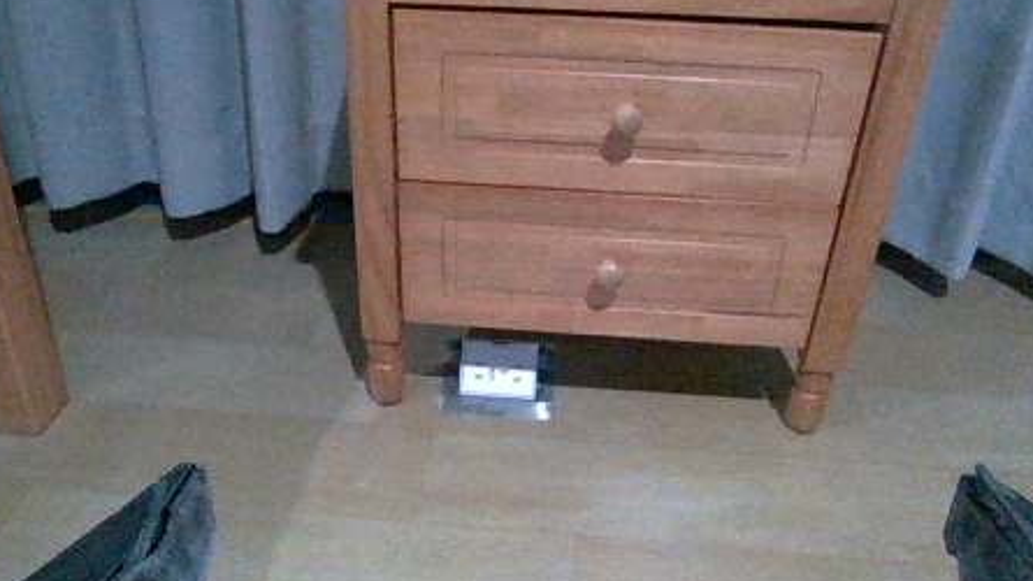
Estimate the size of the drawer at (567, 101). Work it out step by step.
True span ≈ 36.0 cm
Endpoints: (398, 92), (859, 119)
Apparent span = √((859 - 398)² + (119 - 92)²) = 462 px
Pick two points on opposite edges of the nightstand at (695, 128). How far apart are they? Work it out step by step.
True span ≈ 43.3 cm
Endpoints: (351, 106), (907, 143)
Apparent span = √((907 - 351)² + (143 - 106)²) = 557 px
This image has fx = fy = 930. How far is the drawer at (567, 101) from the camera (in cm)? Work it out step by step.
Depth = focal length · true span / apparent span = 930 · 36.0 / 462 = 72.5 cm
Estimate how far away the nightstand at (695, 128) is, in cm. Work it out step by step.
Depth = focal length · true span / apparent span = 930 · 43.3 / 557 = 72.3 cm
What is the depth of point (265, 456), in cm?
87.3
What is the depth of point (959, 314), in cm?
109.2
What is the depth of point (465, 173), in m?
0.76
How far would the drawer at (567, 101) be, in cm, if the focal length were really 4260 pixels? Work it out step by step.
Depth = focal length · true span / apparent span = 4260 · 36.0 / 462 = 331.9 cm
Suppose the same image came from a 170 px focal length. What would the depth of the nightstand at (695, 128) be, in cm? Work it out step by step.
Depth = focal length · true span / apparent span = 170 · 43.3 / 557 = 13.2 cm
